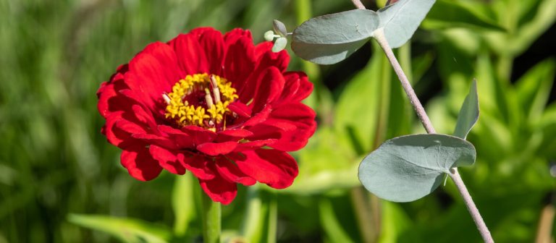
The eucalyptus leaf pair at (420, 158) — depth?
393 millimetres

